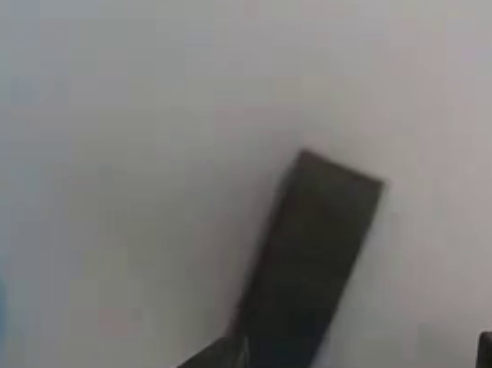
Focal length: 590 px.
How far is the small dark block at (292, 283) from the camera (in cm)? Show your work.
Actual span ≈ 2.1 cm
Edge pixels: (253, 267), (338, 302)
Apparent span = √((338 - 253)² + (302 - 267)²) = 92 px
Depth = focal length × actual span / apparent span = 590 × 2.1 / 92 = 13.5 cm
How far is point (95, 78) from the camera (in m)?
0.12
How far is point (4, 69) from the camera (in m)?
0.12
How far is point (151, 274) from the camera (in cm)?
13.7
